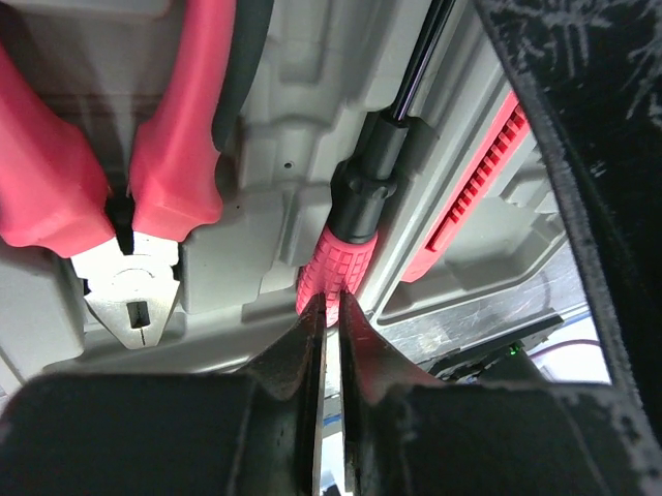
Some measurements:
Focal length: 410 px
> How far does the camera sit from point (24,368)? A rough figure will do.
4 in
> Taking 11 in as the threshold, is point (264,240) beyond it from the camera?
nope
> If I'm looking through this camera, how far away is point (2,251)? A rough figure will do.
3 in
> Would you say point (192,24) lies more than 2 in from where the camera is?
yep
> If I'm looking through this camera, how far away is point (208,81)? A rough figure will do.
3 in
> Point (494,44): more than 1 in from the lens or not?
yep
